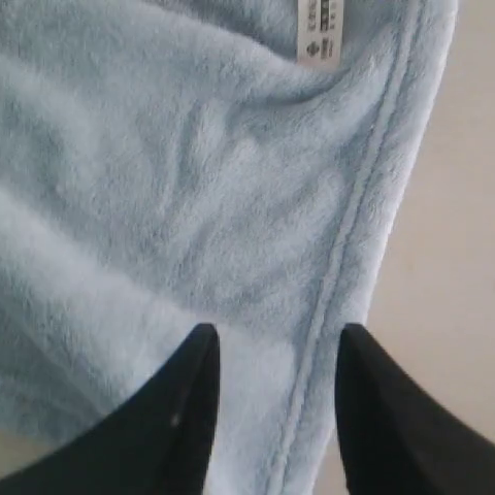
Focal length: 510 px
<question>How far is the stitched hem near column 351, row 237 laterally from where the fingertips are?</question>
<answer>3.4 centimetres right to line up with the stitched hem near column 351, row 237.</answer>
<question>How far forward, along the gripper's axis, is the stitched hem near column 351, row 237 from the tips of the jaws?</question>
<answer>I'd say 12.0 centimetres.</answer>
